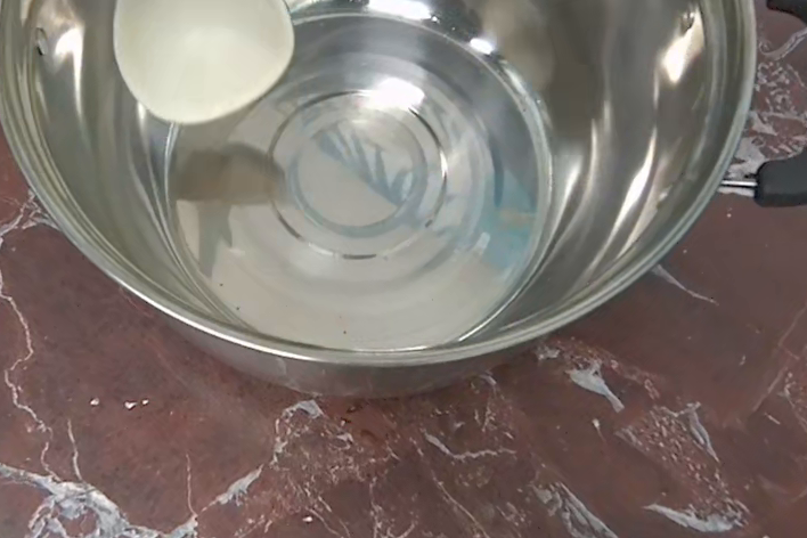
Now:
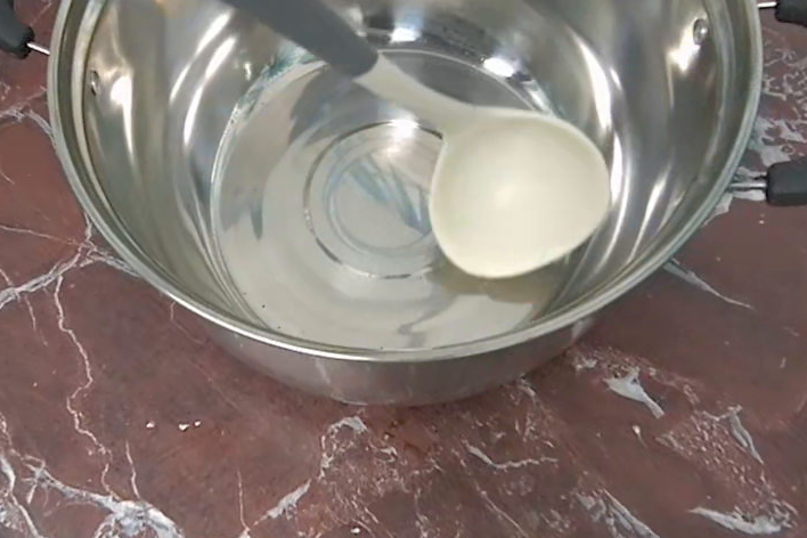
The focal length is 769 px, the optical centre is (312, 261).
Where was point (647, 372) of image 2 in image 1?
[609, 364]
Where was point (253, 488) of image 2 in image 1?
[202, 472]
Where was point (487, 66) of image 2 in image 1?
[463, 41]
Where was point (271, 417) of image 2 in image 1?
[224, 398]
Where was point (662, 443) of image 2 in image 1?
[621, 438]
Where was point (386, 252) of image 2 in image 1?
[351, 231]
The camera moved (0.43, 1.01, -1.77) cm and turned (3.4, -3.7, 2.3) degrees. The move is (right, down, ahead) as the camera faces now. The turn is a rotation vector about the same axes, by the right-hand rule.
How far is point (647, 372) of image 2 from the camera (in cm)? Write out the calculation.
Match in image 1: (609, 364)
Lens distortion: small
Corrected for the turn = (609, 364) rotated by (-3.4, 3.7, -2.3) degrees = (676, 401)
Disparity in x = 676 - 647 = 29 px
Pixels from centre = 676 - 312 = 364 px
Depth = (focal length * move right - pixels from centre * move ahead) / disparity = (769 * 0.43 - 364 * (-1.77)) / 29 = (330.67 - (-644.28)) / 29 = 974.95 / 29 = 33.6 cm
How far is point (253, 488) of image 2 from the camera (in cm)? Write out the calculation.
Match in image 1: (202, 472)
Lens distortion: small, but non-square pixels can throw off triangulation
Depth ≈ 33.4 cm
